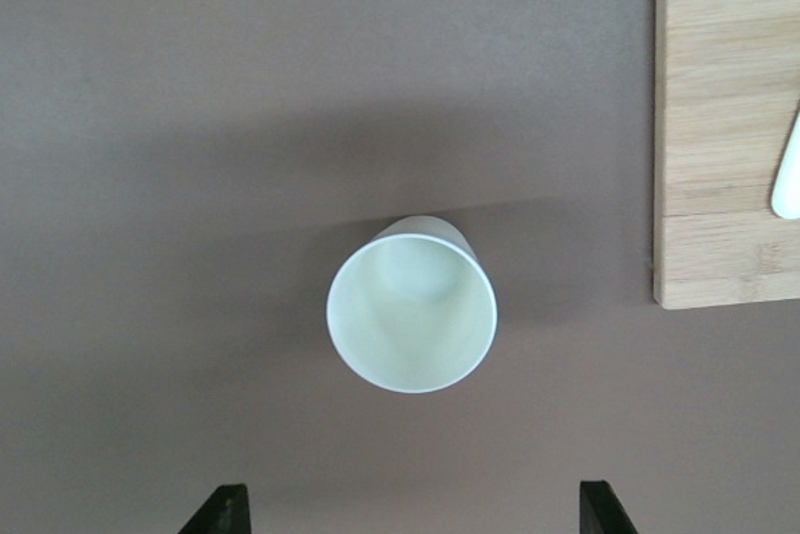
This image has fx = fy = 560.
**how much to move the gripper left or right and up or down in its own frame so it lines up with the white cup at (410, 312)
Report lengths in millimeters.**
left by 10 millimeters / up by 27 millimeters

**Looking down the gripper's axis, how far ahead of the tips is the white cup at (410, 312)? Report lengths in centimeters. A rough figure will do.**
around 16 centimeters

